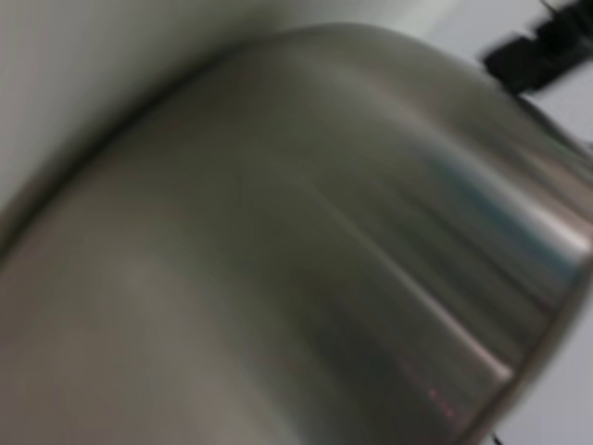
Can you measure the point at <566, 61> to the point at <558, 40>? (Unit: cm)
0.9cm.
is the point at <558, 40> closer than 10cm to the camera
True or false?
False.
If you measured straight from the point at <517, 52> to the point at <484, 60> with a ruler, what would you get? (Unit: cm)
1.4cm.
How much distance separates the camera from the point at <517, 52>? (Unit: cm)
23.7cm.
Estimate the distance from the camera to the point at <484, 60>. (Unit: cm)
23.9cm.
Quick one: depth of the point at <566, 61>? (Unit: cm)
23.1cm.
